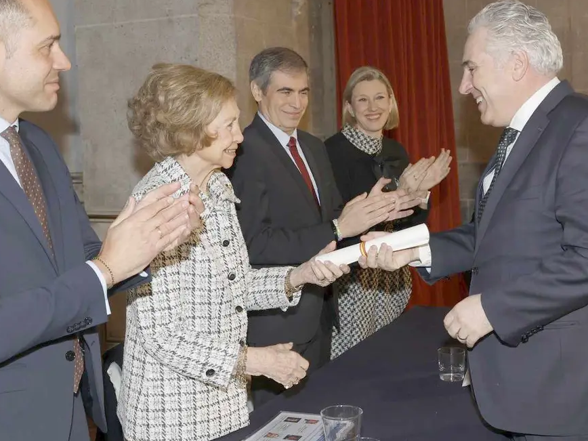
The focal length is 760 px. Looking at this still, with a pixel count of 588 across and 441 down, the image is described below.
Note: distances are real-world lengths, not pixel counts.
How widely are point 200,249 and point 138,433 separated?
0.53 meters

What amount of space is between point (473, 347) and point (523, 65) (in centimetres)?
77

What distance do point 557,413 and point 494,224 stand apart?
0.50 meters

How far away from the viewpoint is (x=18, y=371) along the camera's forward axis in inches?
66.6

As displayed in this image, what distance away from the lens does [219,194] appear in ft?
7.52

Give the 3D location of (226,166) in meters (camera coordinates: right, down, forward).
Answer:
(-0.20, -0.16, 2.28)

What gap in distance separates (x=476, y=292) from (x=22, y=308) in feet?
3.79

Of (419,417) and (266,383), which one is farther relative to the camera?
(266,383)

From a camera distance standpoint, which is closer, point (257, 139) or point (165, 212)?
point (165, 212)

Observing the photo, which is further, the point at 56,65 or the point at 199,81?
the point at 199,81

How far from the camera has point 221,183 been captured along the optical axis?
7.65ft

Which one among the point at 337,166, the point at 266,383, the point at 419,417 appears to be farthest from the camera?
the point at 337,166

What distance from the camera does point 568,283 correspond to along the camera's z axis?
1827 mm

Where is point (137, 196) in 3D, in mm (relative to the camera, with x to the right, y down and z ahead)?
(-437, -68, 2143)

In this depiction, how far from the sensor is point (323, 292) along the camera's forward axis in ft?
10.2

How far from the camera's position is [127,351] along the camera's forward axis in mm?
2165

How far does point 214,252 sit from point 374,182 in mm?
1818

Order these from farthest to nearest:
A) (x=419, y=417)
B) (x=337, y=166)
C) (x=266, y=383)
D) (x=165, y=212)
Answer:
(x=337, y=166) → (x=266, y=383) → (x=419, y=417) → (x=165, y=212)

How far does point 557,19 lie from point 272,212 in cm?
534

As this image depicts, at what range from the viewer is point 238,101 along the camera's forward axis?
4.06m

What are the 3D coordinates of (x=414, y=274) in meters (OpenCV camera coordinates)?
(0.90, 0.40, 5.70)

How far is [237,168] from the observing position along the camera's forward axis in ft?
9.77

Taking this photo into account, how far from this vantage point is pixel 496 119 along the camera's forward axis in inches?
83.7
